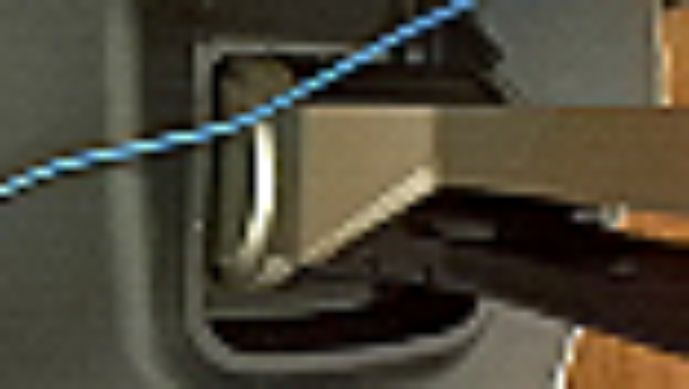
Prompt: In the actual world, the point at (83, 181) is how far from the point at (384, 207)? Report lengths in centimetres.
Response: 17.2 cm

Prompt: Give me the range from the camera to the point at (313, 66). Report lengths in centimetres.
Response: 50.2 cm

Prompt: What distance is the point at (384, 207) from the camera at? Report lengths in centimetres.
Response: 34.7 cm

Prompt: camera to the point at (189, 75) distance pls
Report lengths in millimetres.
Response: 420 mm

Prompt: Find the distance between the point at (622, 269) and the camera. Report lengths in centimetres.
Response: 27.0 cm

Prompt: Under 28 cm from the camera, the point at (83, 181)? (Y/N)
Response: N

